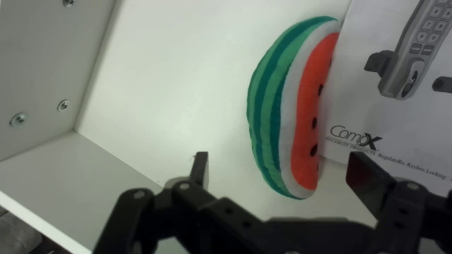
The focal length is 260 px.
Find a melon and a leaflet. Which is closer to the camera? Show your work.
Melon: pixel (279, 106), depth ≈ 15.1 cm
Leaflet: pixel (392, 109), depth ≈ 18.6 cm
Compare the depths: 15.1 < 18.6
Closer: melon
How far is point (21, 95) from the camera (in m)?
0.18
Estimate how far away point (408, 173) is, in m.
0.20
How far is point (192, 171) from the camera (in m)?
0.13
